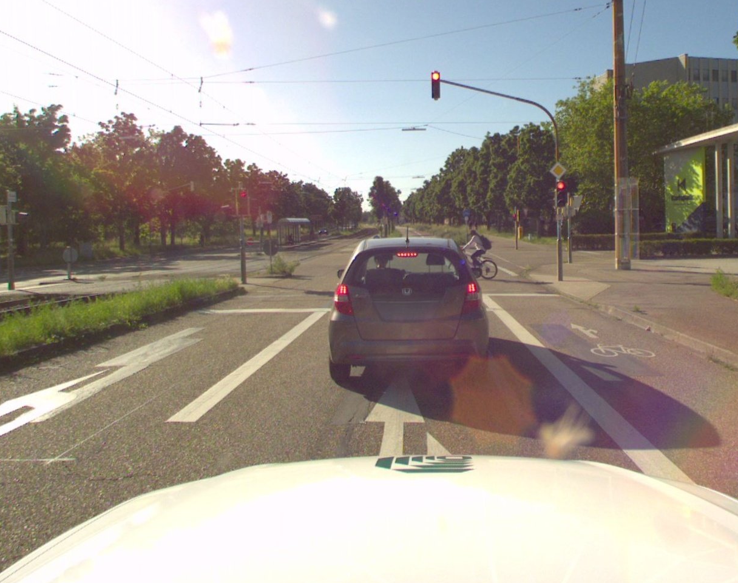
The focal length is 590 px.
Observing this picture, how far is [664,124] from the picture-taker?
56934 mm

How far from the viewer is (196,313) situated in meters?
12.6

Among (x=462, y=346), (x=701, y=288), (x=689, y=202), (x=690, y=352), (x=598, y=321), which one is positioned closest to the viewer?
(x=462, y=346)

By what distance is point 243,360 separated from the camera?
297 inches

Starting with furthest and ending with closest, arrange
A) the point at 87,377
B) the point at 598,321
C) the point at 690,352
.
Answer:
the point at 598,321 → the point at 690,352 → the point at 87,377

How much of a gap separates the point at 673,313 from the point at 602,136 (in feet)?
158

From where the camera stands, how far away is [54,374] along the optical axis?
7.31 m

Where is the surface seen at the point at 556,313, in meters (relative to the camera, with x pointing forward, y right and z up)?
(11.34, 3.71, -0.41)

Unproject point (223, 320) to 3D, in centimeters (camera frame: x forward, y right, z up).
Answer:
(1118, -262, -49)

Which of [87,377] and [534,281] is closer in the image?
[87,377]

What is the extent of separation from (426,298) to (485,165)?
7280 cm

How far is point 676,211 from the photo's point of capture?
160 feet

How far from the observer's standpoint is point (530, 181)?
1989 inches

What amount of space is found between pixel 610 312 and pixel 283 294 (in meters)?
8.42

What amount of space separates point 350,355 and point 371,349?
0.21 meters

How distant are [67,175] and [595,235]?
151ft

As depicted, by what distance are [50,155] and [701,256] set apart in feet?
152

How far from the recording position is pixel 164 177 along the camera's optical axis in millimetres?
68211

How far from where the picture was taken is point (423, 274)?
7289mm

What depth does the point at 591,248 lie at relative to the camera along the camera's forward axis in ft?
137

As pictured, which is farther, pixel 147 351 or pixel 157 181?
pixel 157 181

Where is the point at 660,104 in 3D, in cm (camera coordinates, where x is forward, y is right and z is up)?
(4905, 2608, 1641)

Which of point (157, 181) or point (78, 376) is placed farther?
point (157, 181)
